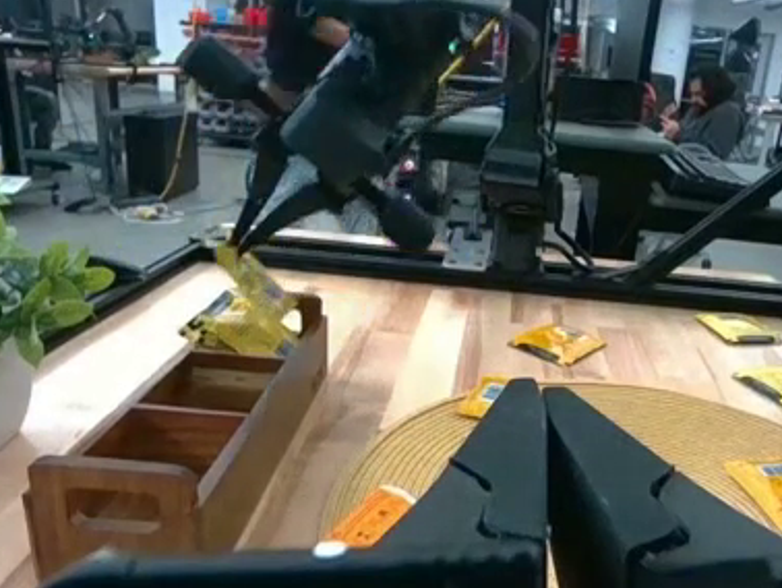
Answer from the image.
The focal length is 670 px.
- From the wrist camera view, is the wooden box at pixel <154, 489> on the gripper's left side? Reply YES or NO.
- YES
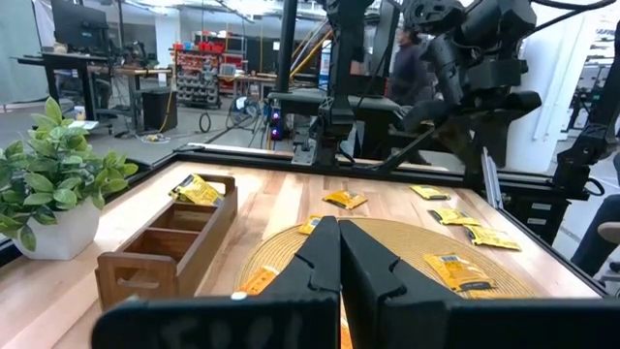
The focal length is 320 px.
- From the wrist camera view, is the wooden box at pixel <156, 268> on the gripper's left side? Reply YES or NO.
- YES
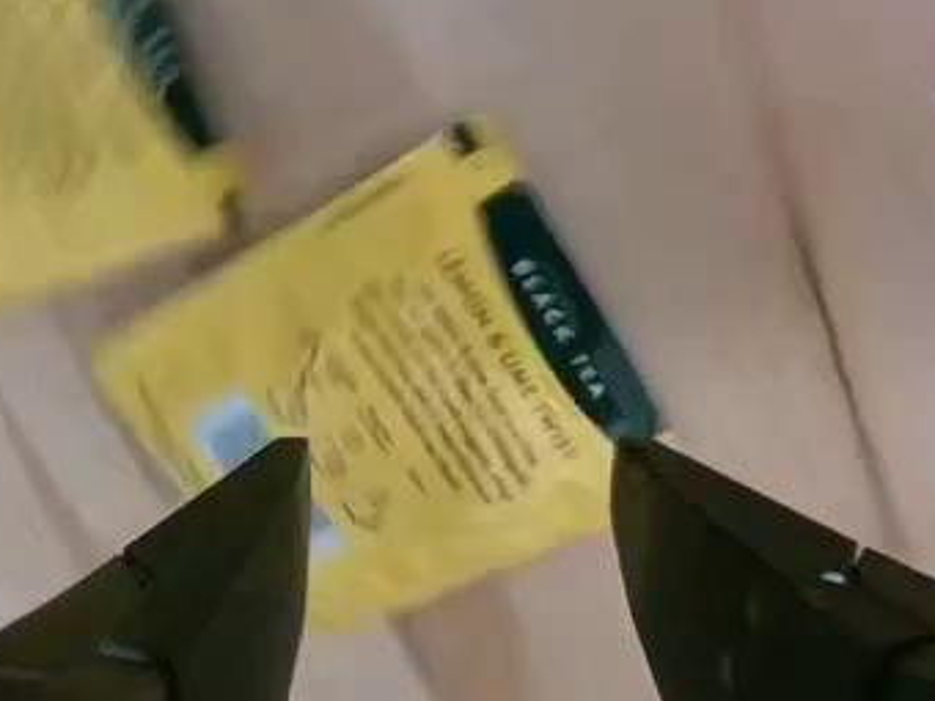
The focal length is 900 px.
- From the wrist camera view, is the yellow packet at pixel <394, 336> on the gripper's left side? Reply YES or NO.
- YES
